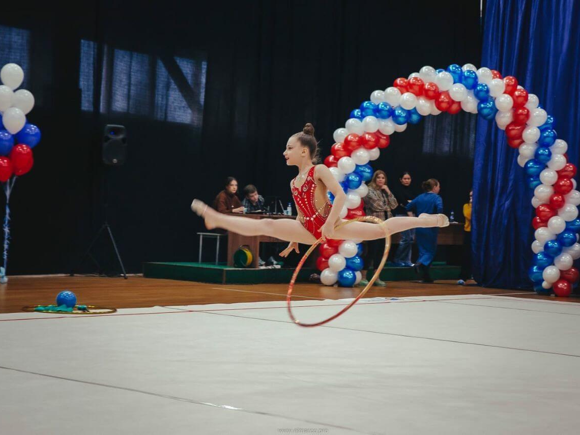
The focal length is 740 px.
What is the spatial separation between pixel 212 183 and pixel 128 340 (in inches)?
287

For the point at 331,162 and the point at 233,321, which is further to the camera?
the point at 331,162

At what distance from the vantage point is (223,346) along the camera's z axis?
4.47 metres

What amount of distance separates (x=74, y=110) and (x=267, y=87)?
3408 millimetres

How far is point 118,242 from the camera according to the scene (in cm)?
1069

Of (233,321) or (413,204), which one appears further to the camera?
(413,204)

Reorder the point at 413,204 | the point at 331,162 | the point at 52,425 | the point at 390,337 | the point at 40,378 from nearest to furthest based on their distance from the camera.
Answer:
1. the point at 52,425
2. the point at 40,378
3. the point at 390,337
4. the point at 331,162
5. the point at 413,204

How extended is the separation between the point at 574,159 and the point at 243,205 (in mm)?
4640

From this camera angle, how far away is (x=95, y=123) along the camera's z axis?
1040cm

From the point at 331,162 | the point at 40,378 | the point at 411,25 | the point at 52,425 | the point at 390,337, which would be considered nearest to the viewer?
the point at 52,425

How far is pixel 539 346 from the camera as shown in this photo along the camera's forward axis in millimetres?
4935

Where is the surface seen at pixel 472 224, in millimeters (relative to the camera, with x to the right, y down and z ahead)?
(2780, 101, 11178)

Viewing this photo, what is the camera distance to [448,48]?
14.8 m

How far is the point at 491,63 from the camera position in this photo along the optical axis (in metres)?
11.2

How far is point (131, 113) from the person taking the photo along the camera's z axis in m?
10.8

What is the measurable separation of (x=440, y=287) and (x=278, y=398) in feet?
25.8

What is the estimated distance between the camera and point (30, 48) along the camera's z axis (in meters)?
9.70

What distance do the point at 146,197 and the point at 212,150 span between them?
4.56ft

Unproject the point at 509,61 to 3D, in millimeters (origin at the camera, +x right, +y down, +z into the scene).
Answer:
(3306, -2358, 11060)

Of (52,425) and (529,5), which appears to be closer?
(52,425)

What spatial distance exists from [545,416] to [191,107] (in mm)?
9184

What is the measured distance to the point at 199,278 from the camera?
32.7ft

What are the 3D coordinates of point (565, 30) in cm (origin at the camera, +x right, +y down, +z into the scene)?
(391, -265, 1038)
